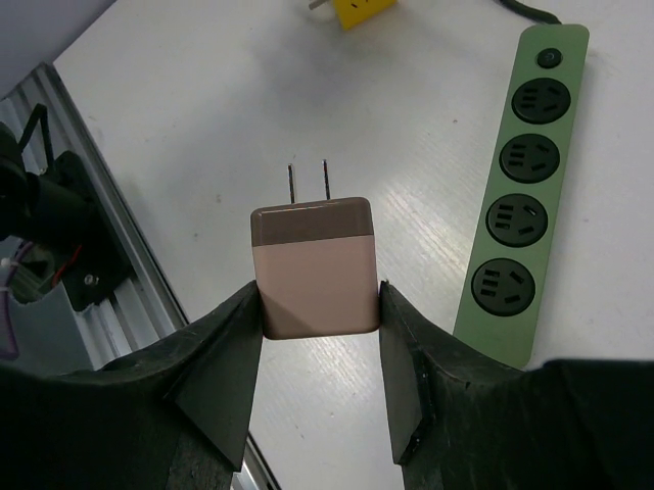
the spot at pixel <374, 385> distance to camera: 11 in
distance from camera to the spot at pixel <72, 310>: 16 in
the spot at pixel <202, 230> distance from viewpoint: 15 in
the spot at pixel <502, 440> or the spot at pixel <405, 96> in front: the spot at pixel <502, 440>
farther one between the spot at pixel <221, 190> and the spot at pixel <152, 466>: the spot at pixel <221, 190>
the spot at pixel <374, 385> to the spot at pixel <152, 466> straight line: 9 in
